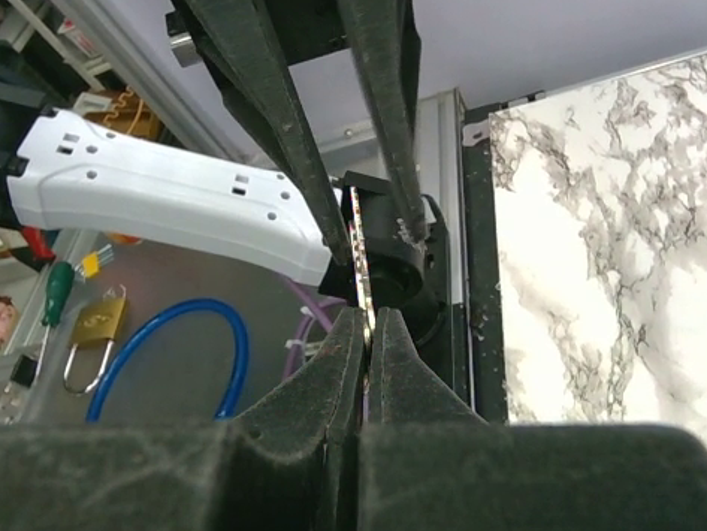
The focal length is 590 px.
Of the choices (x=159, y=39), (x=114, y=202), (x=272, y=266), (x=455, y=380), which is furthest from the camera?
(x=159, y=39)

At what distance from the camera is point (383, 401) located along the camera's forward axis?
87 millimetres

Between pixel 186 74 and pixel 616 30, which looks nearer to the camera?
pixel 616 30

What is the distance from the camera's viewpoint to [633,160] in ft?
1.613

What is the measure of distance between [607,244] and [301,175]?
379mm

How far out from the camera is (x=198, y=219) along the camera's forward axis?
377 mm

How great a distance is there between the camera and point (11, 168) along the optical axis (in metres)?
0.345

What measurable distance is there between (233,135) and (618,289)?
488 millimetres

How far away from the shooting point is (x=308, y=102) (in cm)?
68.6

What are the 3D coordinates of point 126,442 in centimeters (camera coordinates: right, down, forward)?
(-1.3, 1.0, 3.5)

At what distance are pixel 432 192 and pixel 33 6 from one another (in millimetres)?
2301

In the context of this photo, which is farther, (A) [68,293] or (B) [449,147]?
(A) [68,293]

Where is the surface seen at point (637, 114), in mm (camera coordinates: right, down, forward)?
(263, -140, 518)

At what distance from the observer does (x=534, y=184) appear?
0.527 m

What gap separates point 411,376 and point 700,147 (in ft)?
1.576

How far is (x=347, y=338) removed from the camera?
0.393 ft

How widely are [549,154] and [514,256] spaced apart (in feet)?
0.384

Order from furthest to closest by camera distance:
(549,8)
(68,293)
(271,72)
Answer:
(68,293) > (549,8) > (271,72)

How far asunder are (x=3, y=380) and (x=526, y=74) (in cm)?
67.1

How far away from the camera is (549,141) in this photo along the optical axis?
0.548 m

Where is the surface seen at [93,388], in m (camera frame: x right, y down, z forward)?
(-0.268, 0.126, 0.631)

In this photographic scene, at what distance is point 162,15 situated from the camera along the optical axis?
601 millimetres

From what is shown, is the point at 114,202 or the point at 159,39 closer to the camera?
the point at 114,202
